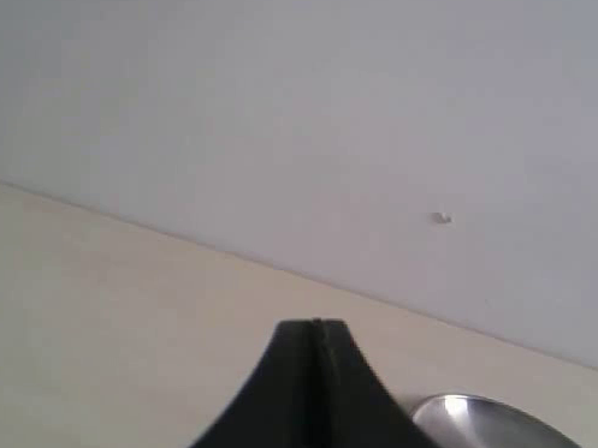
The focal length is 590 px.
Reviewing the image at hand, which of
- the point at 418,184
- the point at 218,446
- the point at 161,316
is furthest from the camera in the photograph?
the point at 418,184

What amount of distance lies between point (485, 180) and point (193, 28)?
0.363m

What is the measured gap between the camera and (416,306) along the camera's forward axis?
732 mm

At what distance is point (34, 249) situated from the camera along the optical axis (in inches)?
23.87

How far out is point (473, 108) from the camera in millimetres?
634

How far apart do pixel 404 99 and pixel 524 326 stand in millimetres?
319

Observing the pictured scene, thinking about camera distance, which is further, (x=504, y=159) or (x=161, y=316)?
(x=504, y=159)

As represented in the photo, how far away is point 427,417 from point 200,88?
411 millimetres

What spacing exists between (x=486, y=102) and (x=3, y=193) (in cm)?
55.8

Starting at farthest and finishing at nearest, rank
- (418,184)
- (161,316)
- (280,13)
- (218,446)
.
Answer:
(418,184)
(280,13)
(161,316)
(218,446)

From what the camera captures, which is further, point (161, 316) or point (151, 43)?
point (151, 43)

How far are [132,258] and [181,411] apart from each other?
0.778 ft

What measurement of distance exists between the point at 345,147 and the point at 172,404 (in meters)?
0.339

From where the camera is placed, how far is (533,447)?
1.756 ft

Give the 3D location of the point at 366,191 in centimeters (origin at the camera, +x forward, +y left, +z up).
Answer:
(68.2, -7.8, 3.8)

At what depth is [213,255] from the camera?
71.5cm

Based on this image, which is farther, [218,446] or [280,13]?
[280,13]

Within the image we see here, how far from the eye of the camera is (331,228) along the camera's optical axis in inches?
27.75

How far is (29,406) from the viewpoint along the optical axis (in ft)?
1.366

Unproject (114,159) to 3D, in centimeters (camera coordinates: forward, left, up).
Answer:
(69.9, 21.6, 7.6)

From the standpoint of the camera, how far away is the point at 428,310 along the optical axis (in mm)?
733

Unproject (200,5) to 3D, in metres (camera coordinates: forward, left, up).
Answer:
(0.621, 0.104, 0.230)

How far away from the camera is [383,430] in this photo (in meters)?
0.078
